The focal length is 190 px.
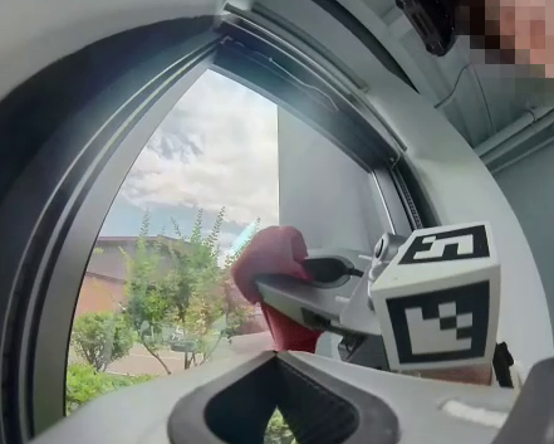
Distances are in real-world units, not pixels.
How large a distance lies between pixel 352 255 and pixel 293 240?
6.4 cm

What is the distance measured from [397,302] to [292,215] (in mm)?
1189

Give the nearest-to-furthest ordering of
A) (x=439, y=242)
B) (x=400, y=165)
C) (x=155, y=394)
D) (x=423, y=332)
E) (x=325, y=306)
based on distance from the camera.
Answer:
(x=155, y=394)
(x=423, y=332)
(x=439, y=242)
(x=325, y=306)
(x=400, y=165)

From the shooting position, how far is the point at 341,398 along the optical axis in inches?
1.89

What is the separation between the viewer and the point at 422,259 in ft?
0.267

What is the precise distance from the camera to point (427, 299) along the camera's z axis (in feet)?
0.217

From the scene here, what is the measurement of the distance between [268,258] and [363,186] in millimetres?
759

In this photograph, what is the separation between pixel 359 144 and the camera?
628 mm

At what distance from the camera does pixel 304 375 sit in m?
0.068

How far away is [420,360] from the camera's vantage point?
69 millimetres

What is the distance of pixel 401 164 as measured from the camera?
65.7 cm

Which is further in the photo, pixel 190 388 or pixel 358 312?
pixel 358 312

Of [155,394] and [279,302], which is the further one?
[279,302]

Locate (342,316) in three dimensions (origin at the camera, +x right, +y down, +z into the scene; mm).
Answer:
(43, 60, 109)

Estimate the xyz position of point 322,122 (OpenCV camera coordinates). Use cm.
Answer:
(14.1, -31.7, 57.6)

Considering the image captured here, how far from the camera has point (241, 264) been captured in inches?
6.68

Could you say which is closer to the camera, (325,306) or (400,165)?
(325,306)

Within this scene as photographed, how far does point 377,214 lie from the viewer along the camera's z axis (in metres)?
0.684

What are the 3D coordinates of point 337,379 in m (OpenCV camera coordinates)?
(0.026, 0.064, 0.060)

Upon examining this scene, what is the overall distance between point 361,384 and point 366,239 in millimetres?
714

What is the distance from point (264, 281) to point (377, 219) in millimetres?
654

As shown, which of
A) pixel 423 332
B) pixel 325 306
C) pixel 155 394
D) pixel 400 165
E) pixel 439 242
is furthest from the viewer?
pixel 400 165

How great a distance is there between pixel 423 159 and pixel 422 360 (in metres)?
0.790
